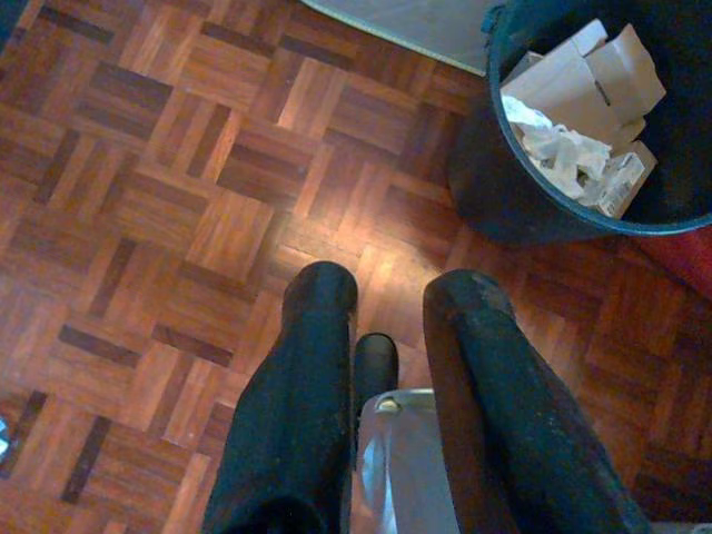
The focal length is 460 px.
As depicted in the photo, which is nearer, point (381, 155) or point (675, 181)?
point (675, 181)

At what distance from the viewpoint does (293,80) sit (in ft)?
2.170

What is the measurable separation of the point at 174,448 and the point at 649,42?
0.751 metres

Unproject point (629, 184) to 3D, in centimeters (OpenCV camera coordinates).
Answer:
(31.0, -9.5, 51.7)

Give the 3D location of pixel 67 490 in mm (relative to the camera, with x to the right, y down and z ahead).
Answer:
(-380, 289, 581)

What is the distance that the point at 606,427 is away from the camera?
2.082ft

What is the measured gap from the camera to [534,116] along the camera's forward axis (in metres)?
0.513

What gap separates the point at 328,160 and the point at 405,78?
171 mm

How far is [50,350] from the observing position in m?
0.600

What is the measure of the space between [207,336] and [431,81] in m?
0.490

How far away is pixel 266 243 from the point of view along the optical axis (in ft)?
2.085

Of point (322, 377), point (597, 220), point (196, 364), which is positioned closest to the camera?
point (322, 377)

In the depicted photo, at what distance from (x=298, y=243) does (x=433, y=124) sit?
0.870 feet

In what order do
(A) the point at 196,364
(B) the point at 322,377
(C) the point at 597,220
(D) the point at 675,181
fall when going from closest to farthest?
(B) the point at 322,377, (C) the point at 597,220, (D) the point at 675,181, (A) the point at 196,364

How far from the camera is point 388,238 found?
0.646 meters

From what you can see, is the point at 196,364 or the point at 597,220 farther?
the point at 196,364

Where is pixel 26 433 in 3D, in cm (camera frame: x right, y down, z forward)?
(-43.7, 21.8, 58.6)

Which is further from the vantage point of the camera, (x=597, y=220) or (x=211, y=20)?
(x=211, y=20)

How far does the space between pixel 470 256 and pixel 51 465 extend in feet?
2.056

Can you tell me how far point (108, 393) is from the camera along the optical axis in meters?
0.598

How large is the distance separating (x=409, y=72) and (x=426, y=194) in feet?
0.611

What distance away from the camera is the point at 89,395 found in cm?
59.7

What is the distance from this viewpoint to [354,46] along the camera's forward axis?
671 mm
